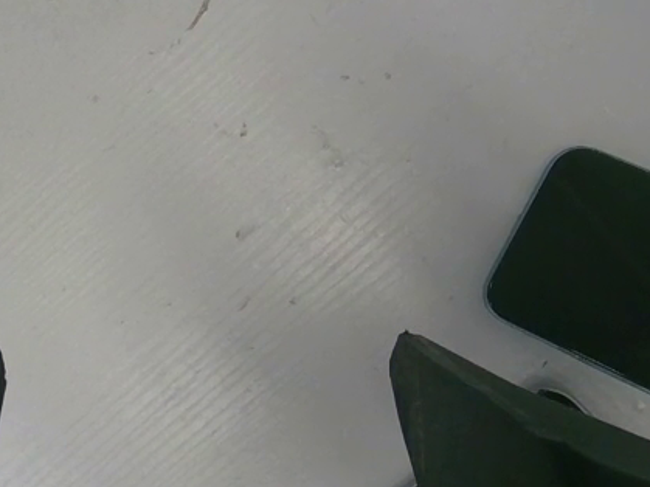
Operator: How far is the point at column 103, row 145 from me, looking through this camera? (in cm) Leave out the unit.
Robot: 29.8
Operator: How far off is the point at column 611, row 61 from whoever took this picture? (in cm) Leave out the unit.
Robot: 27.6
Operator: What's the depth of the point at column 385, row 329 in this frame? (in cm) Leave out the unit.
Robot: 28.2
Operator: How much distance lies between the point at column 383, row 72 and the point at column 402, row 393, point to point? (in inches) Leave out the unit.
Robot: 6.8
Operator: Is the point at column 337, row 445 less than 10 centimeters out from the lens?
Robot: no
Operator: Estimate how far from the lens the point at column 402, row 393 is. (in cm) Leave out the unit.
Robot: 14.6
